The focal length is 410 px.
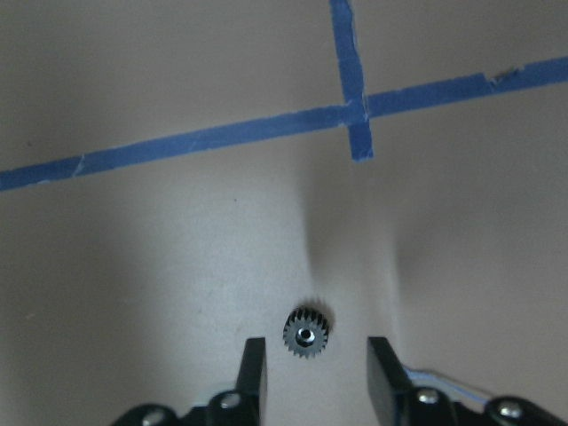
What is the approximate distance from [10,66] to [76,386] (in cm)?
17.3

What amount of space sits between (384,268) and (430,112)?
0.074m

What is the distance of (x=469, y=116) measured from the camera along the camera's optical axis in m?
0.177

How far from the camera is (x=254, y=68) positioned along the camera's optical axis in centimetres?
18.6

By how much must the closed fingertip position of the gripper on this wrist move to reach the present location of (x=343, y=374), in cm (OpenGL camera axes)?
(1.7, -2.2, -4.5)

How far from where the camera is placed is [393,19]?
0.573ft

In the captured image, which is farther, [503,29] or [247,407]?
[503,29]

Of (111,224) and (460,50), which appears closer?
(460,50)

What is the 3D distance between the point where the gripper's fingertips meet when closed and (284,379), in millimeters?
58

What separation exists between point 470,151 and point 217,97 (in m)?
0.116

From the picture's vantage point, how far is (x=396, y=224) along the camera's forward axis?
189mm

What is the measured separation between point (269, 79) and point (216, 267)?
3.70 inches

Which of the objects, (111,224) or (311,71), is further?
(111,224)

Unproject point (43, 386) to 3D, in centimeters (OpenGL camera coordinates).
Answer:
(-13.9, -10.0, -23.1)

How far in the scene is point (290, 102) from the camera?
18.6 cm

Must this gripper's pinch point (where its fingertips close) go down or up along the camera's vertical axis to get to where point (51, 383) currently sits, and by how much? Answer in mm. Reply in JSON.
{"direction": "down", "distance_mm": 38}

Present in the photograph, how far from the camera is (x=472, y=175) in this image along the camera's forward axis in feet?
0.594

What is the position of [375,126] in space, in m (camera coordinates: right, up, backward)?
(0.039, 0.037, -0.183)

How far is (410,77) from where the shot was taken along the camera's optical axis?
0.583 feet

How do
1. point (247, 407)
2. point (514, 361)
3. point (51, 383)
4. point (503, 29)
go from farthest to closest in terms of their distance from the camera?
point (51, 383) → point (514, 361) → point (503, 29) → point (247, 407)

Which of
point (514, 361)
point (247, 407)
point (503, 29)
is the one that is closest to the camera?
point (247, 407)

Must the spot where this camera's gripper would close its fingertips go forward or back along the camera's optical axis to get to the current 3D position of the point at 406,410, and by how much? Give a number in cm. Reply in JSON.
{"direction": "back", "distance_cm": 5.3}

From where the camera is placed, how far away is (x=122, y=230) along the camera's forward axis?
208mm

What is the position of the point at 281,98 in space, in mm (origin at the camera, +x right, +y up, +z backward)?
(-3, 51, -186)

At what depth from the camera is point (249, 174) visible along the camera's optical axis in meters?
0.194

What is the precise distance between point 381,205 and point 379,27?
0.078 metres

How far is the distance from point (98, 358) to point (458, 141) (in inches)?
8.44
